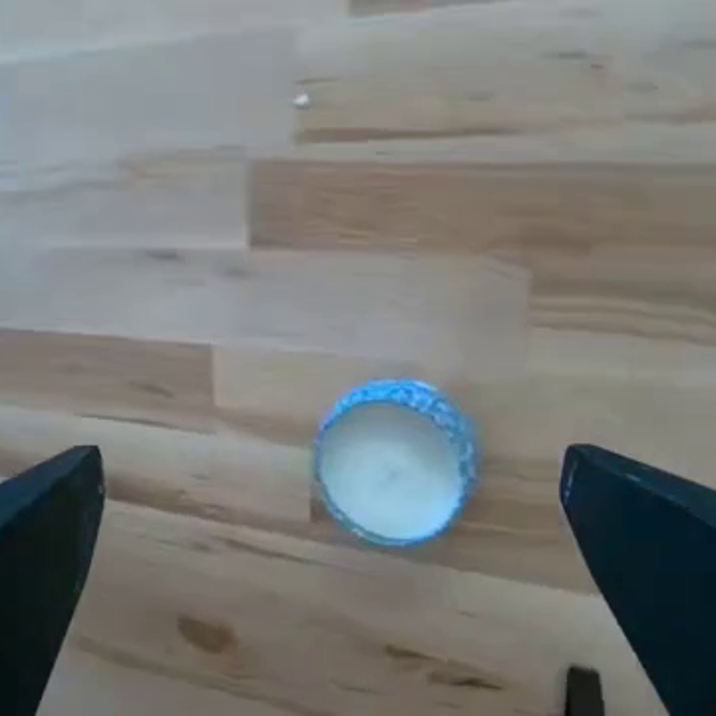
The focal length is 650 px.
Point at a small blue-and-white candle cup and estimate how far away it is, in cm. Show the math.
Pixel: (394, 464)
Edge pixels: (394, 378), (394, 545)
Apparent size = 545 - 378 = 167 px
Real size ≈ 6.5 cm
Distance = focal length × real size / apparent size = 650 × 6.5 / 167 = 25.3 cm
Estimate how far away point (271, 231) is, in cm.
28.0
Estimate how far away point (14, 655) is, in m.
0.08
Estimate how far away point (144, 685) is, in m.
0.36
